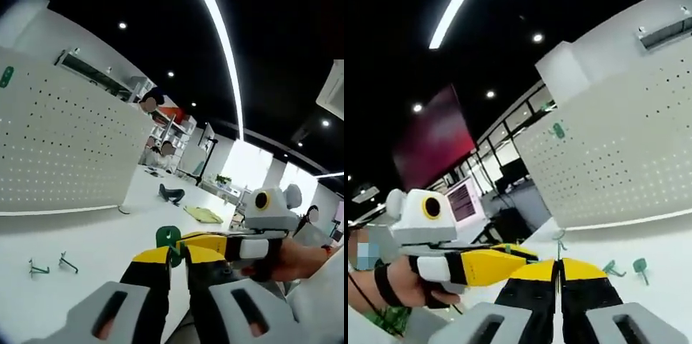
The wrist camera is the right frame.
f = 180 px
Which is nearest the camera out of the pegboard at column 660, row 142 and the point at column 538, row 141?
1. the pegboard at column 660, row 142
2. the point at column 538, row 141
1
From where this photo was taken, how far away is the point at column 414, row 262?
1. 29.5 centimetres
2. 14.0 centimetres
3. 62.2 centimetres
2
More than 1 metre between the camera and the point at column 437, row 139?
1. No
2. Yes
1
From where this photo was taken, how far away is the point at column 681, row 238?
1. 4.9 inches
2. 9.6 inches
2
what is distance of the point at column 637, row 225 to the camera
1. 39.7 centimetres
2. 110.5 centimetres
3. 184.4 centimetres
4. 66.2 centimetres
1
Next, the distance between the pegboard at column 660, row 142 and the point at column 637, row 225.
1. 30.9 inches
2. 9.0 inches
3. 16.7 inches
2
